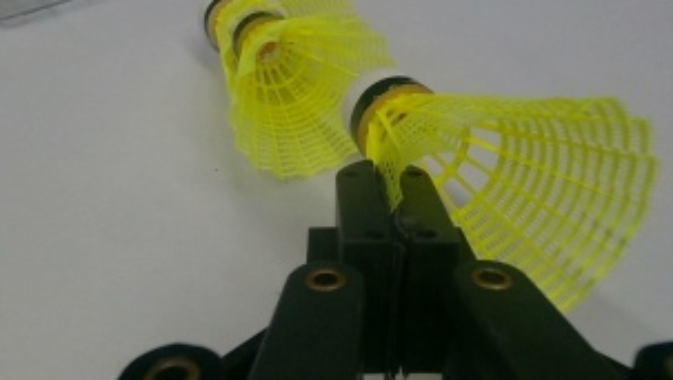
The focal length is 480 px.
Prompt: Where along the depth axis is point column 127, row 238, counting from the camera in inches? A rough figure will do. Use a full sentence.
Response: Seen from the camera, point column 127, row 238 lies at a depth of 7 inches.

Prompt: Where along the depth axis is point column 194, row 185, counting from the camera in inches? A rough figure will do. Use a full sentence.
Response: Seen from the camera, point column 194, row 185 lies at a depth of 7 inches.

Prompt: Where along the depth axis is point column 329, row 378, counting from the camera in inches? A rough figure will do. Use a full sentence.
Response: Seen from the camera, point column 329, row 378 lies at a depth of 2 inches.

